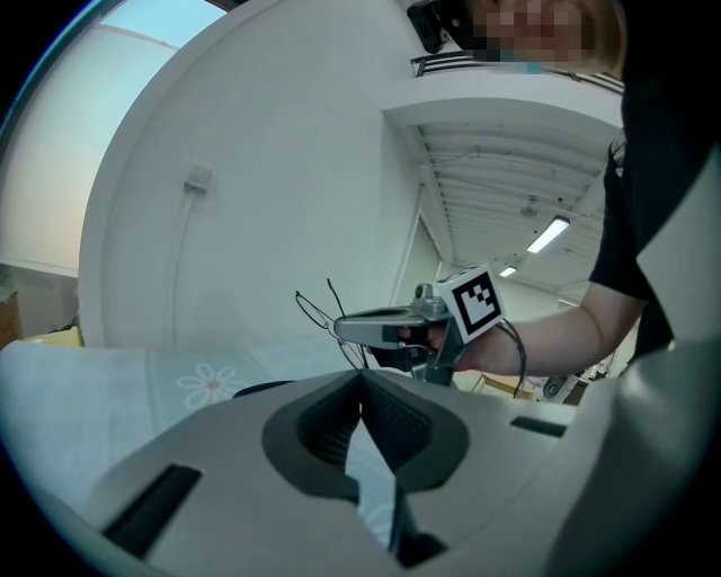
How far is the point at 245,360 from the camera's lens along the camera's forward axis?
384 mm

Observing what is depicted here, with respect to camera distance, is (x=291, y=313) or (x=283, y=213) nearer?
(x=283, y=213)

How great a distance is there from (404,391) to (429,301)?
0.135m

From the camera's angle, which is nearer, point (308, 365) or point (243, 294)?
point (308, 365)

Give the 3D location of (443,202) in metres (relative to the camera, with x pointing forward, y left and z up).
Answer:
(2.125, -1.157, 1.211)

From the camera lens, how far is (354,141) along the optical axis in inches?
33.04

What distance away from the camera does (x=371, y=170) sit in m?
1.036

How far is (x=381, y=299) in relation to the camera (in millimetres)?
1687

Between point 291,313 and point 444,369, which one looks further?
point 291,313

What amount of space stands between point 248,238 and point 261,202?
15.7 cm

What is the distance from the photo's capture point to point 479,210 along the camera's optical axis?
198.1cm

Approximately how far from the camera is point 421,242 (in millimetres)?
2578

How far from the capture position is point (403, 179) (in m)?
1.402

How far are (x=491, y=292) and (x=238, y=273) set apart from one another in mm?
777

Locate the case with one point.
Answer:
[265, 388]

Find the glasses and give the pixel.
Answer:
(306, 303)

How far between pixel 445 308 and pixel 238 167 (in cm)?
77.5

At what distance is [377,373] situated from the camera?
102 mm

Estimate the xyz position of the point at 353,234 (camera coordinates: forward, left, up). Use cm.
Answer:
(109.3, 5.4, 34.9)
